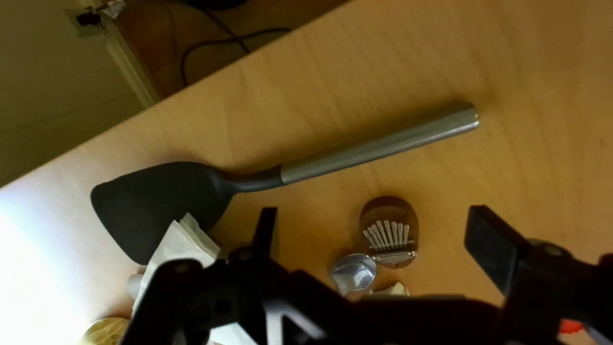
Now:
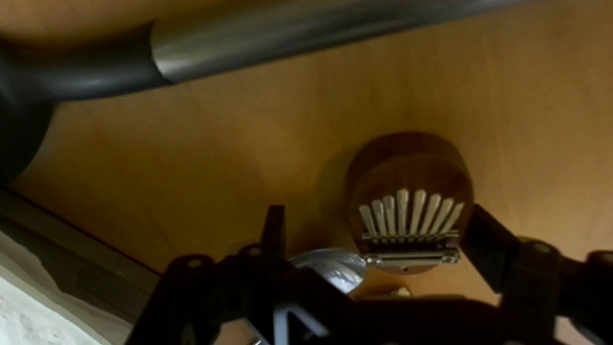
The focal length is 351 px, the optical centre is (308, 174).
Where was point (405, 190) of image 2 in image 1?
[379, 221]
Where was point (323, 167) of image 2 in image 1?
[348, 214]
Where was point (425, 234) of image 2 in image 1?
[397, 243]
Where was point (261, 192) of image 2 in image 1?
[320, 229]
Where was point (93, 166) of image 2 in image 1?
[244, 220]
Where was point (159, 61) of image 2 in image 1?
[283, 178]
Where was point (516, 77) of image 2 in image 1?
[423, 170]
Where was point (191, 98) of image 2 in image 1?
[289, 188]
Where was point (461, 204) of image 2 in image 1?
[407, 225]
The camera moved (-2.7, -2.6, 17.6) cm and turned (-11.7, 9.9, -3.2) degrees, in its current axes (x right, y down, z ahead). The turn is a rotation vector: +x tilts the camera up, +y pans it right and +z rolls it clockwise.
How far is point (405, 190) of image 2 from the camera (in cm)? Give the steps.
Same point in image 1: (379, 221)
Lens distortion: small
With the camera's turn undone = (379, 221) rotated by (11.7, -9.9, 3.2) degrees = (316, 151)
Parallax in x = 316 − 405 = -89 px
Pixels from centre = 316 − 308 = 8 px
Depth = (focal length × move right − pixels from centre × move ahead) ÷ parallax = (351 × (-2.7) − 8 × 17.6) ÷ (-89) = (-947.7 − 140.8) ÷ (-89) = -1088.5 ÷ (-89) = 12.2 cm
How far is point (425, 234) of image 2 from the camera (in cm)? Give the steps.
Same point in image 1: (397, 243)
Lens distortion: small
With the camera's turn undone = (397, 243) rotated by (11.7, -9.9, 3.2) degrees = (331, 172)
Parallax in x = 331 − 425 = -94 px
Pixels from centre = 331 − 308 = 23 px
Depth = (focal length × move right − pixels from centre × move ahead) ÷ parallax = (351 × (-2.7) − 23 × 17.6) ÷ (-94) = (-947.7 − 404.8) ÷ (-94) = -1352.5 ÷ (-94) = 14.4 cm
